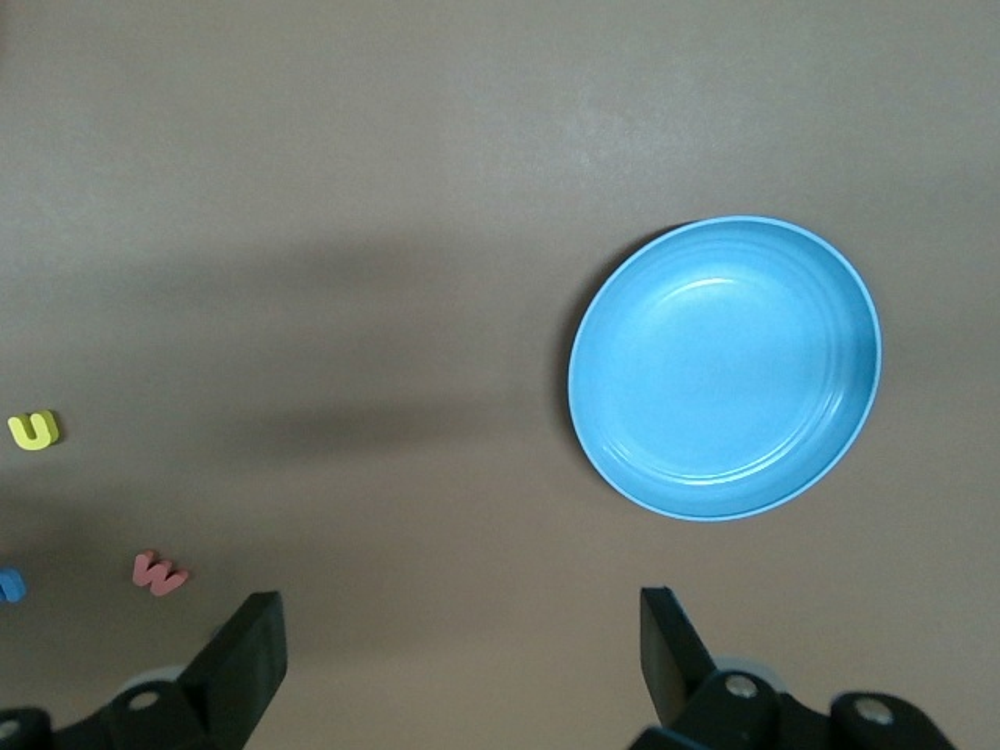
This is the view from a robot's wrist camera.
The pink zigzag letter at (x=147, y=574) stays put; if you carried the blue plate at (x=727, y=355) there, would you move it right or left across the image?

left

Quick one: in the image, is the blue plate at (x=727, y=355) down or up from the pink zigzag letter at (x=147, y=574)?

up

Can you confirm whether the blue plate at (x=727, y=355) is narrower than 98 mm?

no

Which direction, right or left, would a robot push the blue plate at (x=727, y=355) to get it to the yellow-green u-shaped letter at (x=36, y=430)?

left

